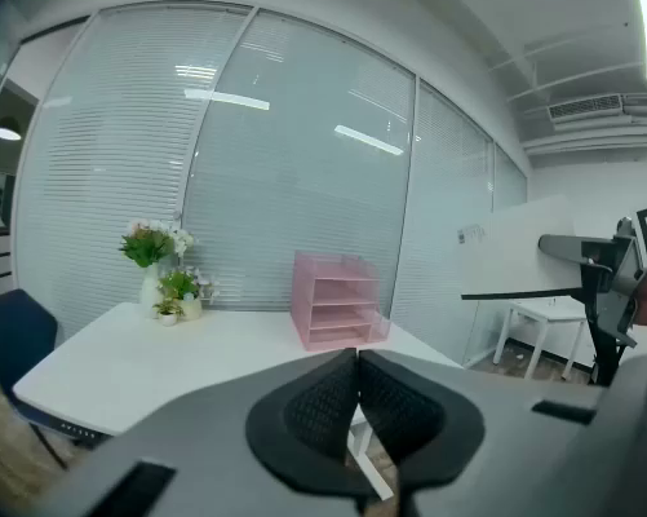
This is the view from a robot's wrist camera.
**what is distance of the spot at pixel (433, 379) to the camera
Tell me briefly.**
Close to 6.3 centimeters.

**what is distance of the spot at pixel (439, 180) to the camera
Tell me briefly.**
Close to 114.3 centimeters.

**what is distance of the spot at pixel (429, 411) to the camera
Tell me briefly.**
Close to 5.2 centimeters.

